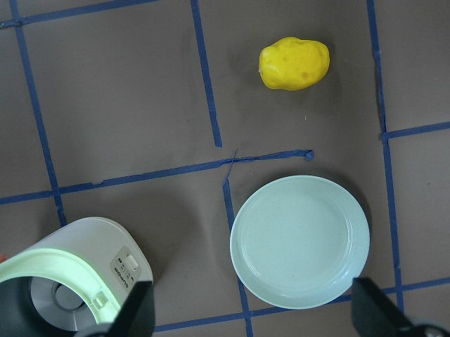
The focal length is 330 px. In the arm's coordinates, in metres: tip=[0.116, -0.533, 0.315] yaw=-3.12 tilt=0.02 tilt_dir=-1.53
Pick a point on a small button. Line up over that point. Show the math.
Small button: pixel (131, 264)
Spot straight below the gripper: (235, 191)
Gap right in the picture ~ -0.134 m
Gap up in the picture ~ -0.078 m
Picture right, in the arm's axes = (cos(yaw), sin(yaw)) = (cos(-3.12), sin(-3.12)) = (-1.000, -0.022)
Picture up, in the arm's axes = (-sin(yaw), cos(yaw)) = (0.022, -1.000)
Move = gap right * picture right + gap up * picture up = -0.134 * (-1.000, -0.022) + (-0.078) * (0.022, -1.000) = (0.132, 0.081) m
Target = tip + move = (0.116, -0.533) + (0.132, 0.081) = (0.248, -0.452) m
Distance to move = sqrt(0.132**2 + 0.081**2) = 0.155 m
Lined up to begin with (within 0.02 m)? 0.155 >= 0.02, so no
